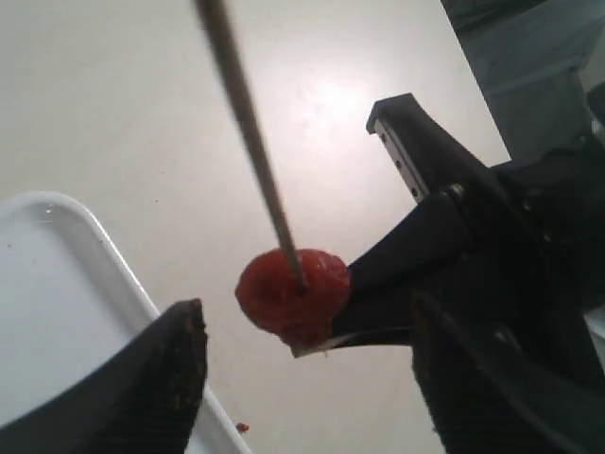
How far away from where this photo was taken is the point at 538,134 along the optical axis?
1728 mm

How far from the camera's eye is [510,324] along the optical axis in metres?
0.15

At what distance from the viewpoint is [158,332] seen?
0.10m

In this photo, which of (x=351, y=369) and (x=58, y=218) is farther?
(x=351, y=369)

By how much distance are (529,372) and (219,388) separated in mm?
273

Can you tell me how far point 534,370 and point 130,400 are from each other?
0.07 m

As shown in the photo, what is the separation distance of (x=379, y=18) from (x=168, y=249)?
42.2 centimetres

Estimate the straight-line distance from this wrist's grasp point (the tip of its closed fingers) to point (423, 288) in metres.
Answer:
0.05

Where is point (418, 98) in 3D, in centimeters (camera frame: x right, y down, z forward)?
(15.3, -13.9, 60.7)

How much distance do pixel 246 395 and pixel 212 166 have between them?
167mm

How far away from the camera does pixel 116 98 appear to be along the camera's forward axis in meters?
0.31

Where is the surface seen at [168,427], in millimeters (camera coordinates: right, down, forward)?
(-26, 44, 93)

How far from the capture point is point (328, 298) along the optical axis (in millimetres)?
137

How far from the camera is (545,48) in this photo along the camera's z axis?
1.89 metres

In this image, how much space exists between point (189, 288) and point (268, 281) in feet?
0.64

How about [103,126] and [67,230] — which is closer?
[67,230]

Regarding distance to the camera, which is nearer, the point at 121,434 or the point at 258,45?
the point at 121,434

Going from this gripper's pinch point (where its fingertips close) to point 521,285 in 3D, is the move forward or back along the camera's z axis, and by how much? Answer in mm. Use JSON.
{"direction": "forward", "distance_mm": 26}

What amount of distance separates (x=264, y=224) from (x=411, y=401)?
23.8cm

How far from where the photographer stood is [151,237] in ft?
1.00

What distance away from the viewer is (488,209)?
0.15 meters

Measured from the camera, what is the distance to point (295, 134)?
42.7 centimetres

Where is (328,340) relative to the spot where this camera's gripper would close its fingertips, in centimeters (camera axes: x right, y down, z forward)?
(0.7, 0.9, 2.4)

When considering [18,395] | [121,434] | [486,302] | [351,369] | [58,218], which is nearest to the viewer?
[121,434]

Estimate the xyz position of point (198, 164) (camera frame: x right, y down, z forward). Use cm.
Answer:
(-7.5, -3.1, 34.5)

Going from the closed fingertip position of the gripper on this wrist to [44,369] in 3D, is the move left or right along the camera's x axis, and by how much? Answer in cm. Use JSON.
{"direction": "left", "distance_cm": 13.5}

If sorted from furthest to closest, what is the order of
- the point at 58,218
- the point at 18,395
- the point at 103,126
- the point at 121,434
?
the point at 103,126 → the point at 58,218 → the point at 18,395 → the point at 121,434
